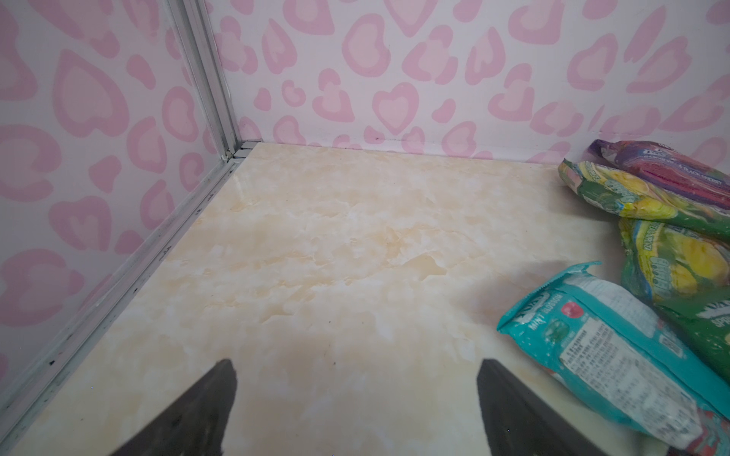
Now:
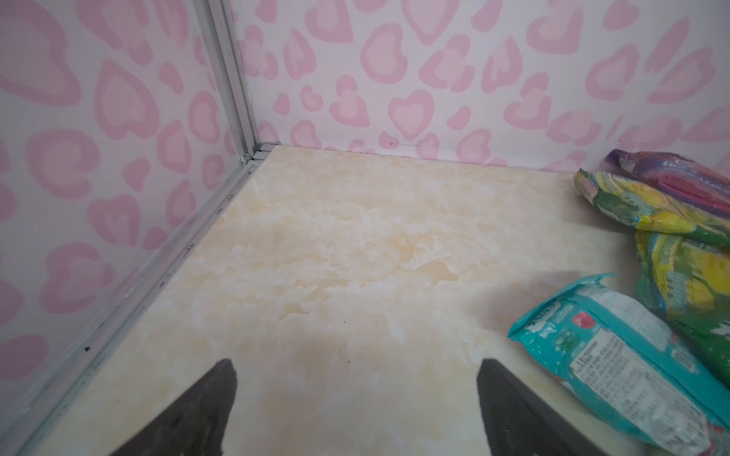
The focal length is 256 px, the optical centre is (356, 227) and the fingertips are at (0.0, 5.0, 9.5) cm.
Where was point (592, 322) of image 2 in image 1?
[581, 311]
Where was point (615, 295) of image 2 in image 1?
[602, 283]
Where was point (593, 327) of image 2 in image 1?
[582, 316]
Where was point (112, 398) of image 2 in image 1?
[76, 415]
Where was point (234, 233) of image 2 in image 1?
[212, 234]
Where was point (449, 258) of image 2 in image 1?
[436, 252]
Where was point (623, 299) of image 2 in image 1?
[610, 286]
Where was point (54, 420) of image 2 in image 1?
[11, 442]
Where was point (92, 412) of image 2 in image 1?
[55, 432]
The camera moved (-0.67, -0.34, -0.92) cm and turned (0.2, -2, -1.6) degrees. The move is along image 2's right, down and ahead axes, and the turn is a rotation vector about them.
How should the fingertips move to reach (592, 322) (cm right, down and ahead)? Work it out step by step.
In image 1: (581, 311)
Lens distortion: small
Corrected for the turn = (581, 311) rotated by (-0.2, 2, 1.6) degrees = (595, 321)
Shift in x = 595 - 592 = 3 px, too small to triangulate
Depth by eye ≈ 18.7 cm
Right of the camera ≈ 17.3 cm
Down from the camera ≈ 6.6 cm
Offset = (right, down, depth) - fingertips = (17.3, 6.6, 18.7) - (0.0, 5.0, 9.5) = (17.3, 1.6, 9.2) cm
Between the fingers? no
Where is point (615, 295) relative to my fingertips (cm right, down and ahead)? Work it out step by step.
In image 1: (602, 283)
Lens distortion: small
Corrected for the turn = (602, 283) rotated by (-0.2, 2, 1.6) degrees = (618, 293)
Shift in x = 618 - 615 = 3 px, too small to triangulate
Depth by eye ≈ 21.1 cm
Right of the camera ≈ 21.5 cm
Down from the camera ≈ 5.3 cm
Offset = (right, down, depth) - fingertips = (21.5, 5.3, 21.1) - (0.0, 5.0, 9.5) = (21.5, 0.3, 11.6) cm
Between the fingers? no
